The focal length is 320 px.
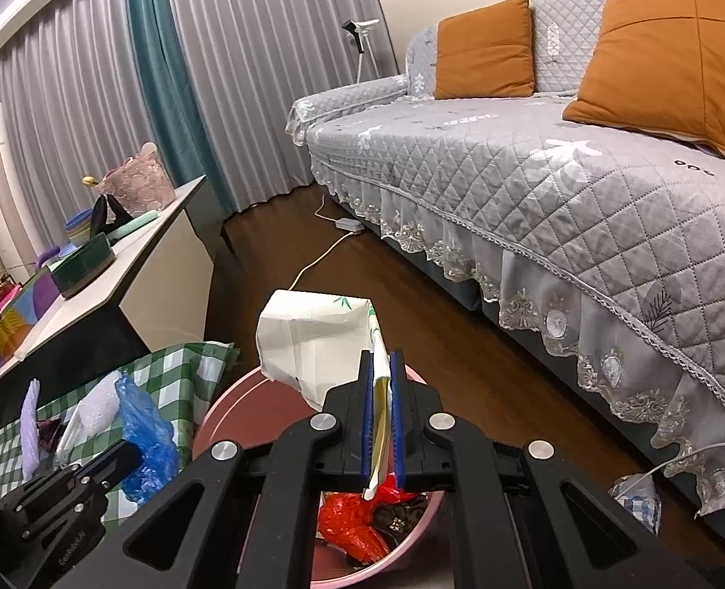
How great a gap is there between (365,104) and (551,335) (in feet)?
5.151

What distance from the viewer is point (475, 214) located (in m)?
0.444

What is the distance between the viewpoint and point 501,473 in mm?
64

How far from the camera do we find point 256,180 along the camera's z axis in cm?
202.2

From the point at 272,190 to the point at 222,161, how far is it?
1.393ft

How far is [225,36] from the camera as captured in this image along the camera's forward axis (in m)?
1.423

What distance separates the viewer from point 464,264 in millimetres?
552

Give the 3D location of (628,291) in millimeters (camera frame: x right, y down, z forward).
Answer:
(260, 0, 233)

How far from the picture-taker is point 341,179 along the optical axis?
112.3 centimetres

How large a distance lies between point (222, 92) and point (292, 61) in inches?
20.05

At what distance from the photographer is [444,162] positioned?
0.470 m

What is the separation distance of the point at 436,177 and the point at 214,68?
1964 millimetres

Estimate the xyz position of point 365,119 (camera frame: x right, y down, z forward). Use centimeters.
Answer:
(0.3, -65.2, 106.4)

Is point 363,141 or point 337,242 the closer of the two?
point 363,141

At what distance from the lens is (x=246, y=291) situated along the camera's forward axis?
1.110 meters

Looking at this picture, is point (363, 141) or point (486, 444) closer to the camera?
point (486, 444)

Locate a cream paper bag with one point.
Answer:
(313, 342)

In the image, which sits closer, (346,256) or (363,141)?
(363,141)
